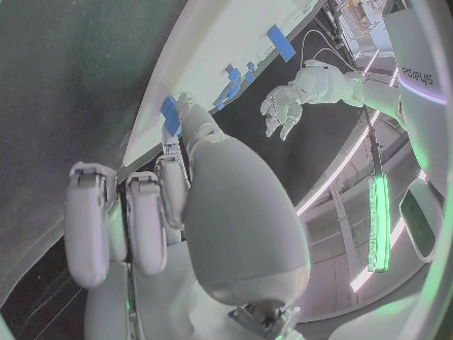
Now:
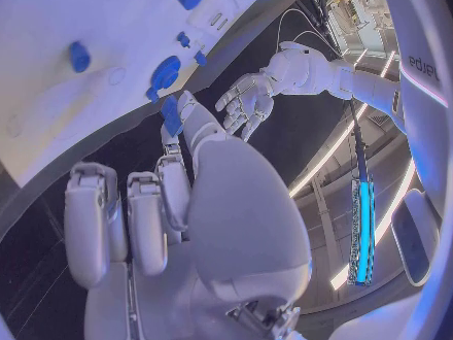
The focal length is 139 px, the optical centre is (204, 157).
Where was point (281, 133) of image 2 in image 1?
[302, 140]
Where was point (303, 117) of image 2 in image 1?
[321, 124]
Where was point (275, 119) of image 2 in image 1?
[296, 126]
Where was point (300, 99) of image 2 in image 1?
[318, 107]
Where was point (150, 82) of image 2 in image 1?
[220, 95]
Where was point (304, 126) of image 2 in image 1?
[323, 132]
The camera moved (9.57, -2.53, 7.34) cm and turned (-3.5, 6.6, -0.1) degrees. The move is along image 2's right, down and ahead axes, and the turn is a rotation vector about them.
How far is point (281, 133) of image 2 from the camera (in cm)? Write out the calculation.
In image 1: (302, 140)
Lens distortion: too large to triangulate
Estimated depth ~ 112.0 cm
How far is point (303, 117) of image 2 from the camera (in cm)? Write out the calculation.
In image 1: (321, 124)
Lens distortion: too large to triangulate
Estimated depth ~ 107.2 cm
